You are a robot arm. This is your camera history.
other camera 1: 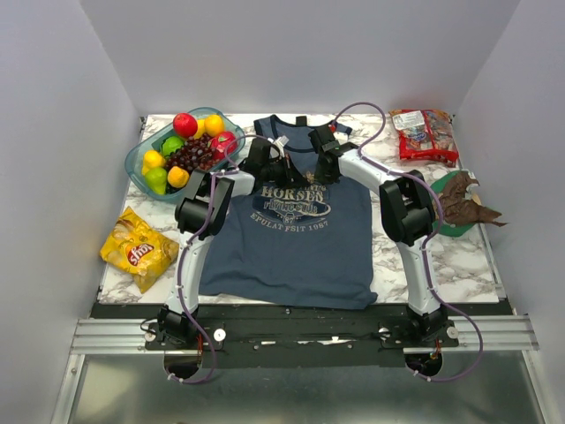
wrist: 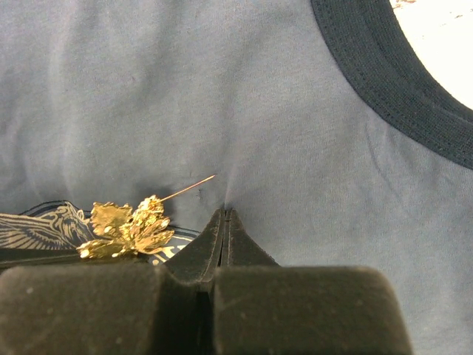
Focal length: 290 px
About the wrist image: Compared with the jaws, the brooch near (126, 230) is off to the left.
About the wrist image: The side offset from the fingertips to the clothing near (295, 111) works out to 3.2 cm to the right.
